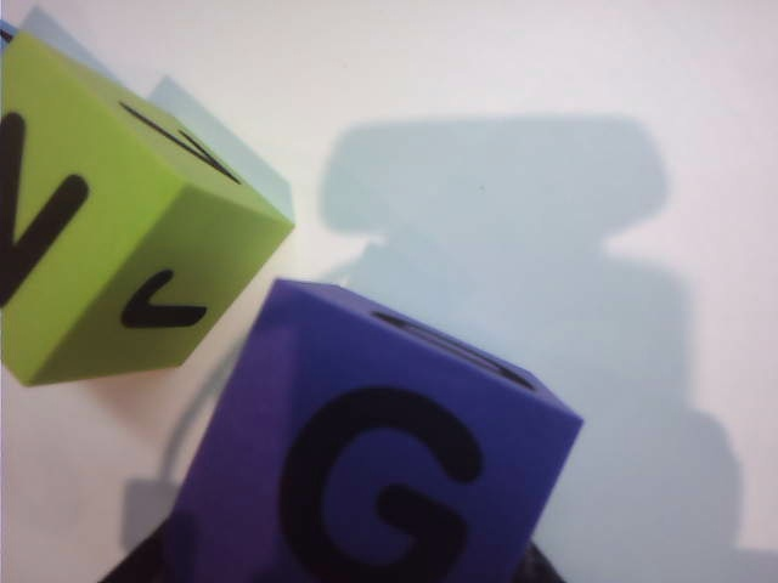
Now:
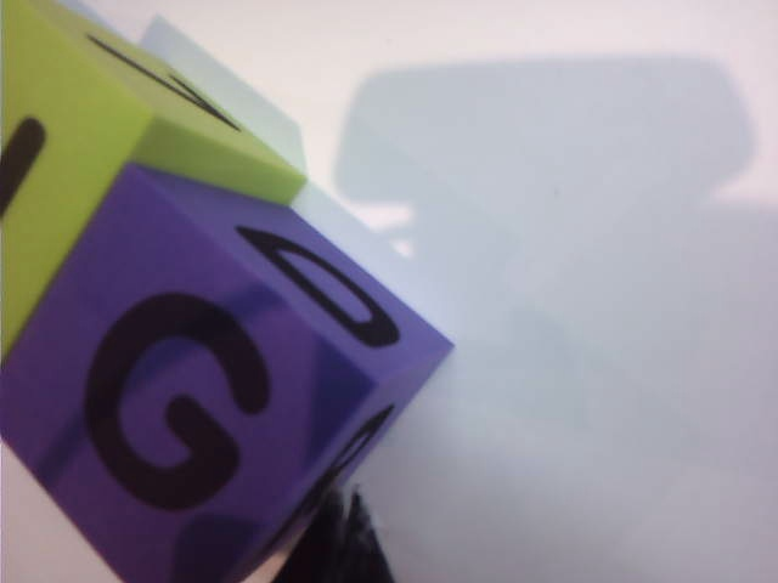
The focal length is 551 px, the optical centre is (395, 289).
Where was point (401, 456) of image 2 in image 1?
hidden
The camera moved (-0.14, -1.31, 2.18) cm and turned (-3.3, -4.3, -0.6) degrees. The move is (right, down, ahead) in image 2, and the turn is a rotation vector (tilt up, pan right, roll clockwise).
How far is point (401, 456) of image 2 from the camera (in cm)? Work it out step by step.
Same point in image 1: hidden, so can't triangulate
Depth ≈ 12.2 cm
